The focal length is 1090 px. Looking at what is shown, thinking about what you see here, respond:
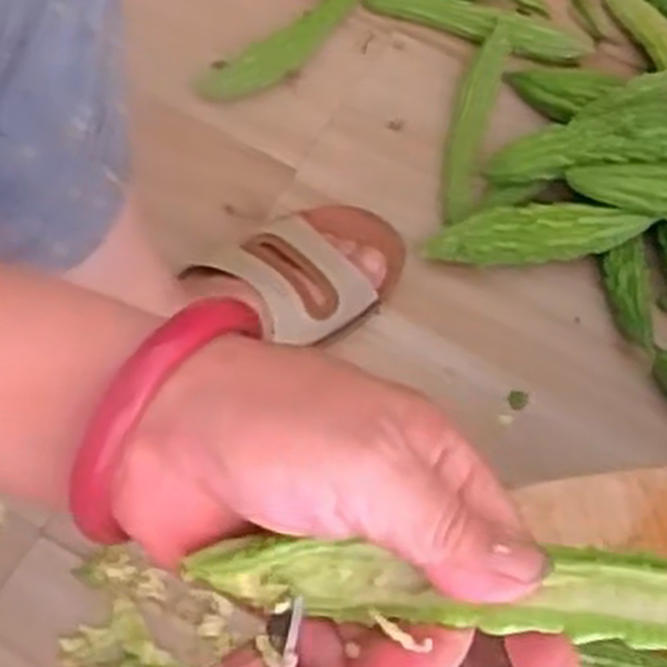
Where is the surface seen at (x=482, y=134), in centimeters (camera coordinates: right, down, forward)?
(10.8, -14.4, 78.0)

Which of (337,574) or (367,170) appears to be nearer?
(337,574)

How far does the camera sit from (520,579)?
0.270 metres

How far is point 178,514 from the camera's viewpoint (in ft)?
0.921

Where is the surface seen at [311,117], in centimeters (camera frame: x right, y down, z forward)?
(-1.6, -16.0, 80.6)

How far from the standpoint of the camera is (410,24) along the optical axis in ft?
2.727

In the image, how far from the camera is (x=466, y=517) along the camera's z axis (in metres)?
0.277

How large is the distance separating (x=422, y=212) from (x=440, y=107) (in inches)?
3.60

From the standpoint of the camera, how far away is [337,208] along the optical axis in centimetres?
74.8

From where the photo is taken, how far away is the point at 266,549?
276mm

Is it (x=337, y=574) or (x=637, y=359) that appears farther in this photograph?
(x=637, y=359)

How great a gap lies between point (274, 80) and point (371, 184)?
0.113 meters

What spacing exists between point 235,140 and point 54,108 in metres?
0.353

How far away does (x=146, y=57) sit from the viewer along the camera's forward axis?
824 millimetres

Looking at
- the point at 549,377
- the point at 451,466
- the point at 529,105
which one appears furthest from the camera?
the point at 529,105

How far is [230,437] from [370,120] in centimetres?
57.1

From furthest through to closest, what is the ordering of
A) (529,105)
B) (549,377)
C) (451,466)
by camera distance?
(529,105) > (549,377) > (451,466)

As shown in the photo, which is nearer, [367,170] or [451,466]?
[451,466]

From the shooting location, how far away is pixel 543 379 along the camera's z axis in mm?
716

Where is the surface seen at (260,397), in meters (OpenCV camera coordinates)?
(-0.018, 0.016, 0.268)

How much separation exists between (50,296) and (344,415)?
0.086 meters

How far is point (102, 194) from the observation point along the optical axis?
19.77 inches

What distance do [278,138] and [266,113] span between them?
2.5 cm
